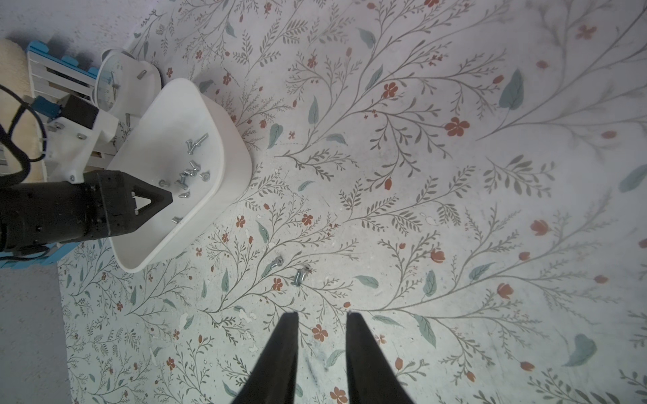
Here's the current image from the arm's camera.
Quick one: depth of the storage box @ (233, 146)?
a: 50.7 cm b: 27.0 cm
b
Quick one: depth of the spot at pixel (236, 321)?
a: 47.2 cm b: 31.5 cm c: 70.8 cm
b
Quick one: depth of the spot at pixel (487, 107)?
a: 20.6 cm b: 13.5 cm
a
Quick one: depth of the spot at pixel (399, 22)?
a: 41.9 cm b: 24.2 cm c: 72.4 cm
b
